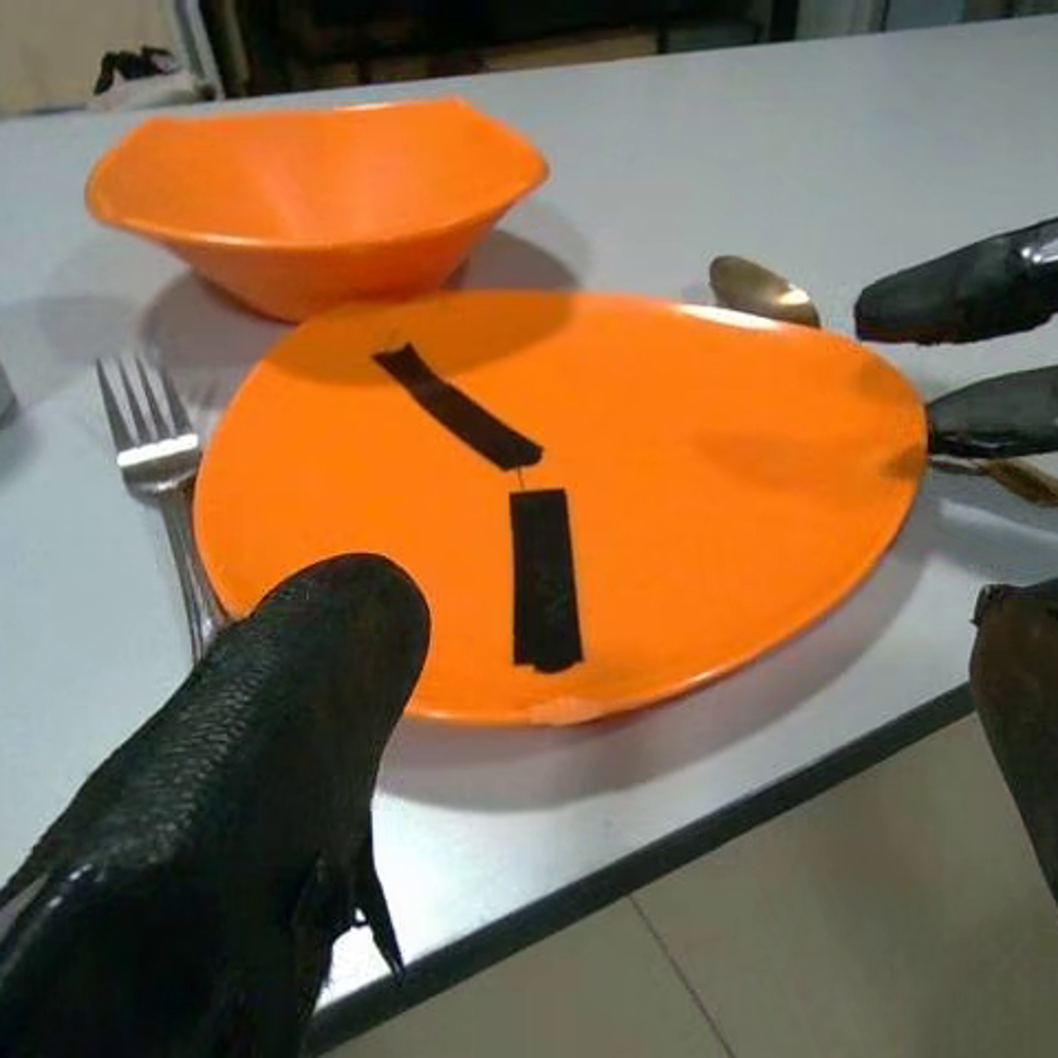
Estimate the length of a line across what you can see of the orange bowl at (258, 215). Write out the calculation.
Actual span ≈ 14.6 cm
Endpoints: (112, 225), (519, 199)
Span in the image = √((519 − 112)² + (225 − 199)²) = 408 px
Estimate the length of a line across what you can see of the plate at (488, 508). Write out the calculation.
Actual span ≈ 20.6 cm
Endpoints: (197, 508), (909, 508)
Span in the image = 909 − 197 = 712 px
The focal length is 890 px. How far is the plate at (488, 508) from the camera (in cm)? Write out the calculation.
Distance = focal length × actual span ÷ span in the image = 890 × 20.6 ÷ 712 = 25.8 cm
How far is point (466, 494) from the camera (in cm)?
27.6
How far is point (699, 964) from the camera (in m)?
0.81
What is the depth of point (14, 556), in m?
0.27
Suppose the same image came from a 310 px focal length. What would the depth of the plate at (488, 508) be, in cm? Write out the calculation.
Distance = focal length × actual span ÷ span in the image = 310 × 20.6 ÷ 712 = 9.0 cm
